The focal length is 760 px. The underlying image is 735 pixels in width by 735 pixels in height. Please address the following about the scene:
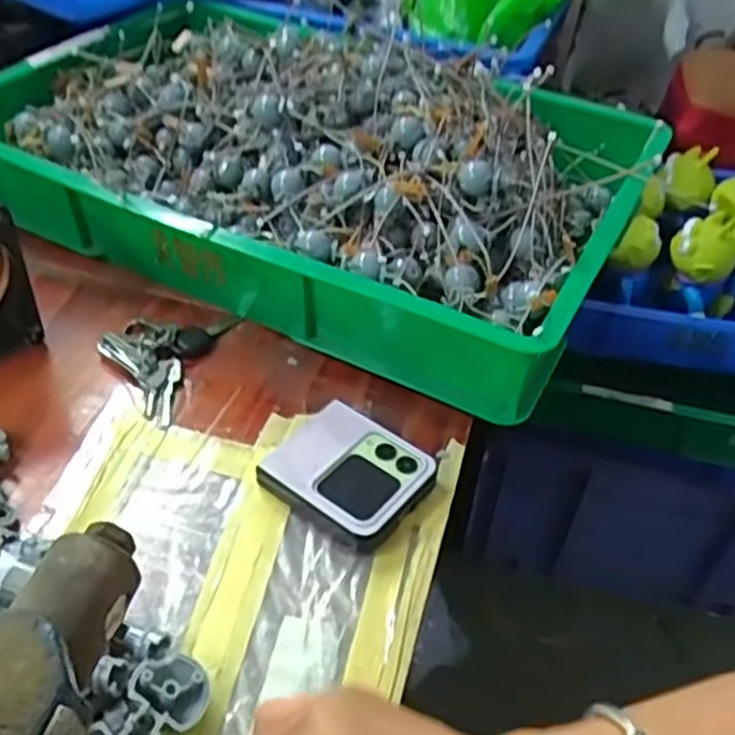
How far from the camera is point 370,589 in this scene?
1.388 feet

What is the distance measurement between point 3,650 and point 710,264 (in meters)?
0.897

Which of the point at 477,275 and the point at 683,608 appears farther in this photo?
the point at 683,608

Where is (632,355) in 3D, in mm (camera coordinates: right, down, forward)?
(321, -15, 917)

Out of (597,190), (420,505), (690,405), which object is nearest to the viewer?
(420,505)

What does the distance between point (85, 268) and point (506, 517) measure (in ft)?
2.427

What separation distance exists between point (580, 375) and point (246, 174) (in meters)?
0.471

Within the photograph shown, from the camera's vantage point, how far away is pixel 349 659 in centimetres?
39.2

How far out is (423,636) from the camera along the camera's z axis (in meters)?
0.817

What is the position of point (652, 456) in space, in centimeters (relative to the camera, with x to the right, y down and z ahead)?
(37.5, 11.7, 99.7)

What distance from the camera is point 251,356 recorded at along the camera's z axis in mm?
569

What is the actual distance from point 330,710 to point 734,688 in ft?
0.632

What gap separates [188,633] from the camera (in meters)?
0.402

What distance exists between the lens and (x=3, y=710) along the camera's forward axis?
5.56 inches

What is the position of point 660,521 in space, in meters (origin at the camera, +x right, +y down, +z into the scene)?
(0.422, 0.222, 1.091)

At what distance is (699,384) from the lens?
0.908 m

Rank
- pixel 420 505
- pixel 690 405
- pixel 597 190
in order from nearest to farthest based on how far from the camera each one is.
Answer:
pixel 420 505 < pixel 597 190 < pixel 690 405

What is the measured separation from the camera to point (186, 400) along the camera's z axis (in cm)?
52.9

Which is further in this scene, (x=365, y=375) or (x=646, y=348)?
(x=646, y=348)

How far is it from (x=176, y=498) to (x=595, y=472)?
2.445ft

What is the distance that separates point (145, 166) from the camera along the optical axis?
63.9cm

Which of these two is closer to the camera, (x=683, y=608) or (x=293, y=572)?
(x=293, y=572)

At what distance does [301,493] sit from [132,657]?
12.7 cm
